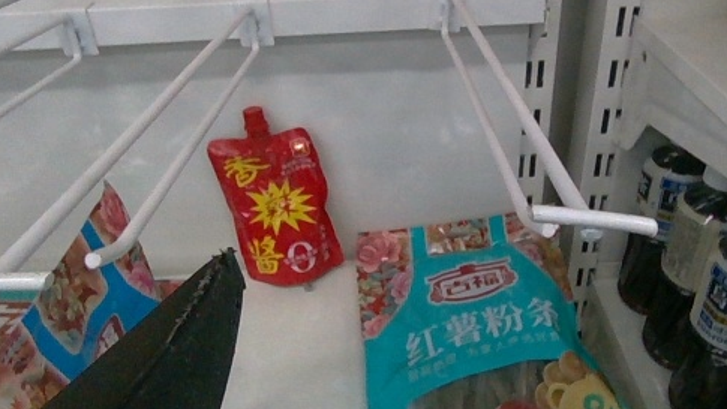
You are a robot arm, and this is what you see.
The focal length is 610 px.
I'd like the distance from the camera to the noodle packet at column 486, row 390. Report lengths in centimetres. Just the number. 41.6
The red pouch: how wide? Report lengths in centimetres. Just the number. 8.6
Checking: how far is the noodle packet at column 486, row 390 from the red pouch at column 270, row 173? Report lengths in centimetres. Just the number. 25.6
